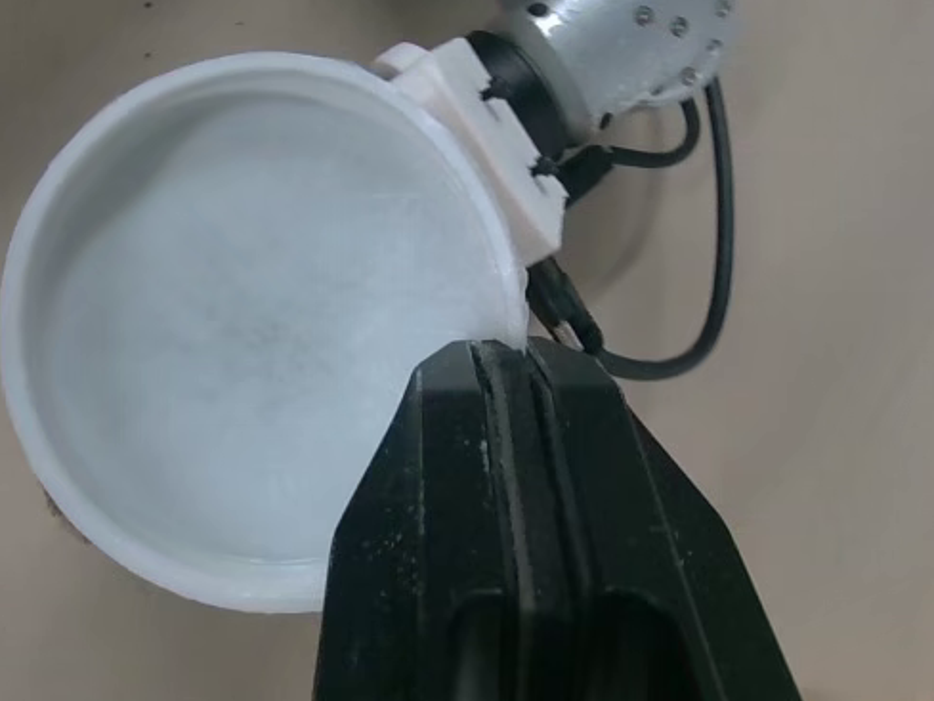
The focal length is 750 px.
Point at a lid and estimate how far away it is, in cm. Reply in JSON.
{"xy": [245, 329], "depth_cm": 11.0}
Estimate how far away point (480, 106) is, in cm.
17.6
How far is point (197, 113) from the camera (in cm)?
9.9
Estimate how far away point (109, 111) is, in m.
0.094
